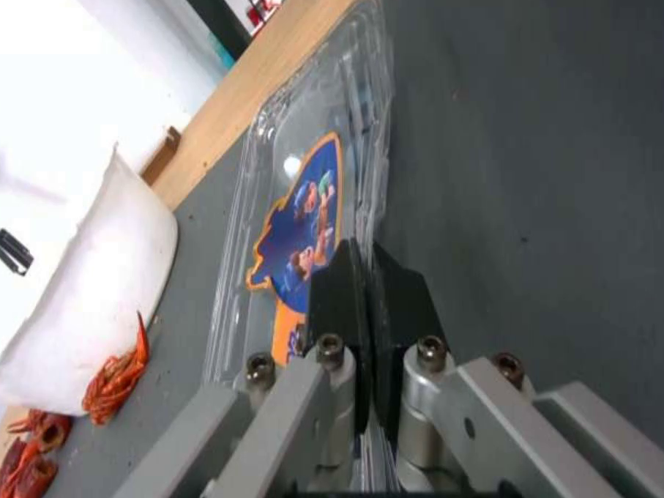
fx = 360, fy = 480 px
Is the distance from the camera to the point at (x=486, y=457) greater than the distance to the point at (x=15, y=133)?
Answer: No
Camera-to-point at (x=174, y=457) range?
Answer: Looks like 6.2 cm.
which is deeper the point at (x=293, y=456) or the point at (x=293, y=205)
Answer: Probably the point at (x=293, y=205).
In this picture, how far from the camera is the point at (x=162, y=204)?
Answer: 39.1 cm, roughly.
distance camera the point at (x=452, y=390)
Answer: Roughly 7.6 cm.
